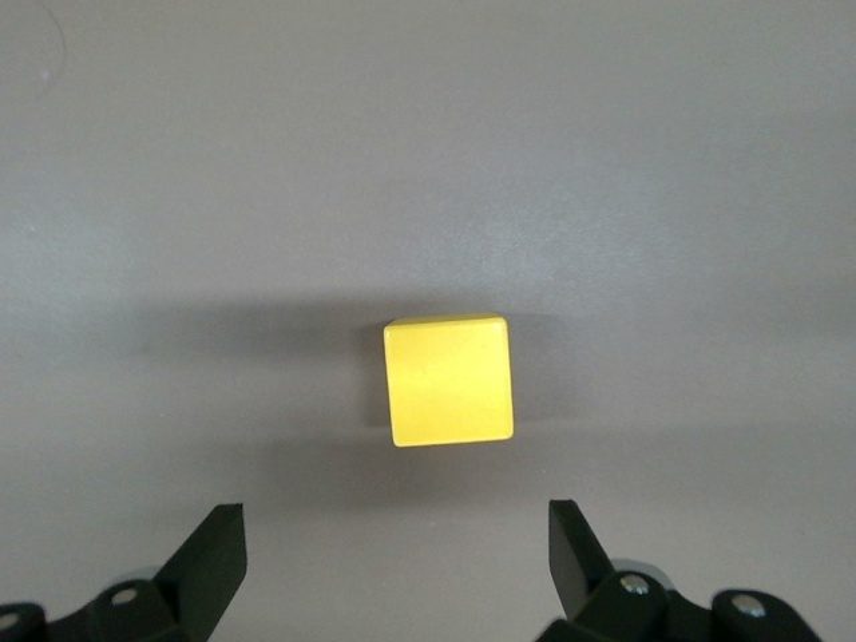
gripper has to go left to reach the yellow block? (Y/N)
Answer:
N
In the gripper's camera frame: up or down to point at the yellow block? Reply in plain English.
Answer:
Direction: up.
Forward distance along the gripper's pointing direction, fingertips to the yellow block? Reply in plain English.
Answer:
Still 4.1 cm.
